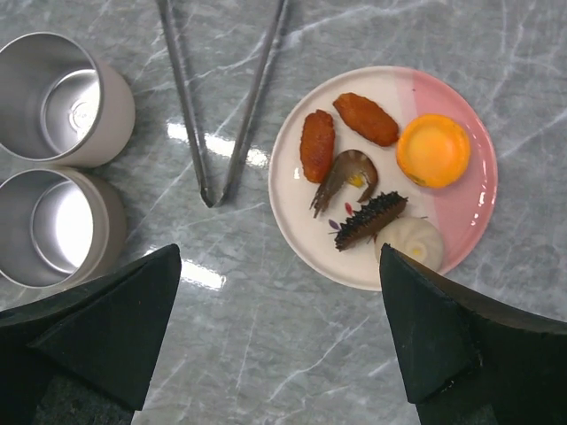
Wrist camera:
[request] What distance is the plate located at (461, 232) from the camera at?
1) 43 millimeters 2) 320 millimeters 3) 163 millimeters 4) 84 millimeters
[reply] 2) 320 millimeters
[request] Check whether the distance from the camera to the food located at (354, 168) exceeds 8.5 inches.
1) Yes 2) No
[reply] 1) Yes
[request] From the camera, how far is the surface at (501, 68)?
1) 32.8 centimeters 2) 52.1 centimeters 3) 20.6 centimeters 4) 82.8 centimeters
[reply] 1) 32.8 centimeters
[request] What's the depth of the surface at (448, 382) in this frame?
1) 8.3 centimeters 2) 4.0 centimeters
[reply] 1) 8.3 centimeters
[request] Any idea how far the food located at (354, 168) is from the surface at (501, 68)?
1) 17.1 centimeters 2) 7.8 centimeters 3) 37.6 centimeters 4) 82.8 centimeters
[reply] 1) 17.1 centimeters
